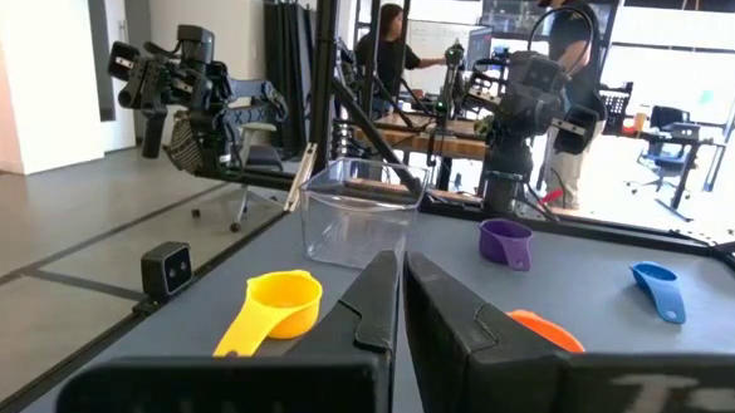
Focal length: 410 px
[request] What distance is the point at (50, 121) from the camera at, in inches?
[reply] 155.2 in.
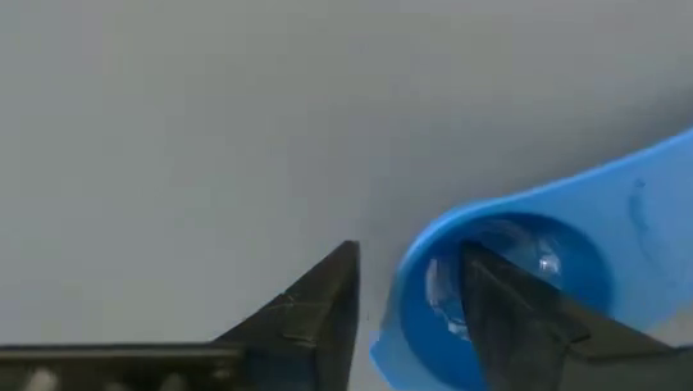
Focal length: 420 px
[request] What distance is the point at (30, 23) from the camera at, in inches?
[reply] 4.9 in.
